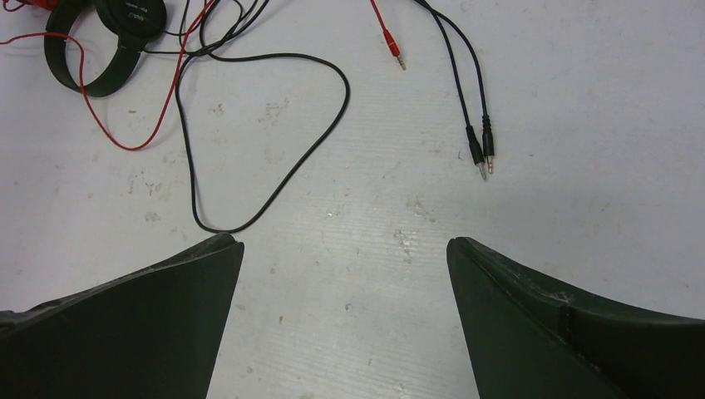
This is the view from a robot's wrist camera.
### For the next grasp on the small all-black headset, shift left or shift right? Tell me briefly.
Looks like left.

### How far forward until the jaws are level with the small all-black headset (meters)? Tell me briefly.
0.340 m forward.

